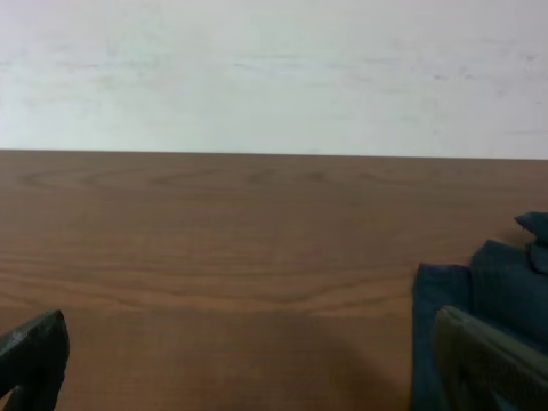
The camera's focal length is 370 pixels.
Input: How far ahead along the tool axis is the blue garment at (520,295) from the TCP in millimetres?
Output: 168 mm
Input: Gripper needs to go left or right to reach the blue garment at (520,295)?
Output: Right
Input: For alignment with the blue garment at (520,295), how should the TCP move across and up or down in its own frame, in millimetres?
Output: 219 mm to the right, then 118 mm down
